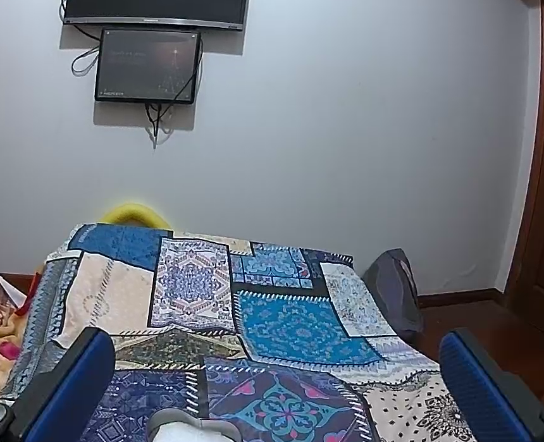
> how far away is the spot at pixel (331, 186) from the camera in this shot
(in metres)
1.71
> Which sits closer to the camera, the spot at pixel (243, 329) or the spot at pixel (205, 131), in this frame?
spot at pixel (243, 329)
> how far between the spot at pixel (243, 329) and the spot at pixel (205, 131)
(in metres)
1.01
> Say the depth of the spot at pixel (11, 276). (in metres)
0.91
